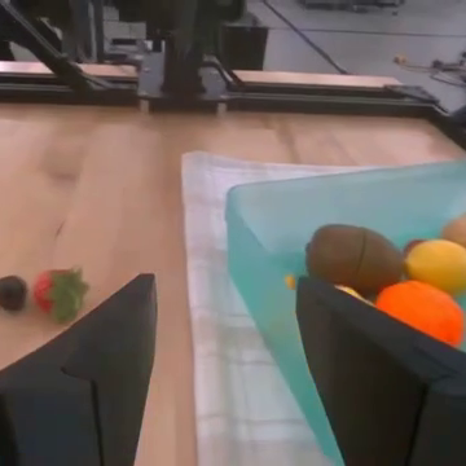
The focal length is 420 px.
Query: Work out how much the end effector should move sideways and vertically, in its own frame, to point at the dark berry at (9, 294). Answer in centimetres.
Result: 12.8 cm left; 8.7 cm down
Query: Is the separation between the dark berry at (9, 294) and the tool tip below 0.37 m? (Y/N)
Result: Y
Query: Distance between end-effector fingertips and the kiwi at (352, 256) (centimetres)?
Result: roughly 20.7 cm
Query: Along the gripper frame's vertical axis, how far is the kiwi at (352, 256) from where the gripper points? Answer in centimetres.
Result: 6.3 cm down
